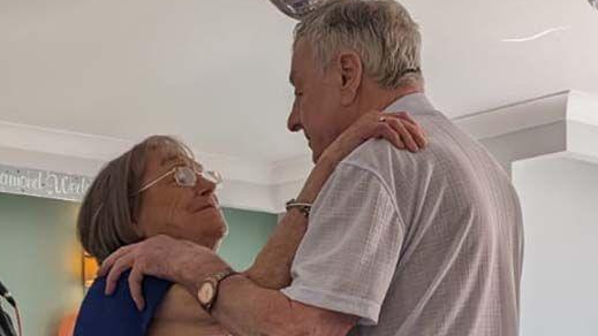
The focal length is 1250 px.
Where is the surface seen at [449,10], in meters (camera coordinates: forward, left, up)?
(4.98, -0.60, 0.63)

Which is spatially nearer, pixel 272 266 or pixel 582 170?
pixel 272 266

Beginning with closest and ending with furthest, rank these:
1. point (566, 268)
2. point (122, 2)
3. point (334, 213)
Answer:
1. point (334, 213)
2. point (122, 2)
3. point (566, 268)

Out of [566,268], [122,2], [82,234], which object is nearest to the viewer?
[82,234]

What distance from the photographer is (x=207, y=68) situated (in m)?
5.85

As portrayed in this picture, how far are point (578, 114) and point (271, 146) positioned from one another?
6.72 feet

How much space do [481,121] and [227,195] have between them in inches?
79.2

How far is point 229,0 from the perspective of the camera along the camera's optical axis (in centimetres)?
482

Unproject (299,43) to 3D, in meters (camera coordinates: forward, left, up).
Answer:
(1.81, 0.00, 0.18)

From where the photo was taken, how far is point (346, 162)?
162 centimetres

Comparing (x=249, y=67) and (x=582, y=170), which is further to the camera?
(x=582, y=170)

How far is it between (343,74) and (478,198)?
26 cm

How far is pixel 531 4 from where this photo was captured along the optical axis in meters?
4.90

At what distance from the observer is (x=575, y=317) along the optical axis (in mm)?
7057

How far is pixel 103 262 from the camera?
209 cm

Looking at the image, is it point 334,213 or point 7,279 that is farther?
point 7,279

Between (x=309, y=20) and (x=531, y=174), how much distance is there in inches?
207

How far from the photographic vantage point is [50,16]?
16.5ft

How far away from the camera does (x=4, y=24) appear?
16.9 ft

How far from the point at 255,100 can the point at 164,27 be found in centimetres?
137

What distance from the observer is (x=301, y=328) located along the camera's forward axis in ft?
5.07

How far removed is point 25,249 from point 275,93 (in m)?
1.99

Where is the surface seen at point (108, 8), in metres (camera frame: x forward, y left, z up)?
(4.94, 0.75, 0.63)
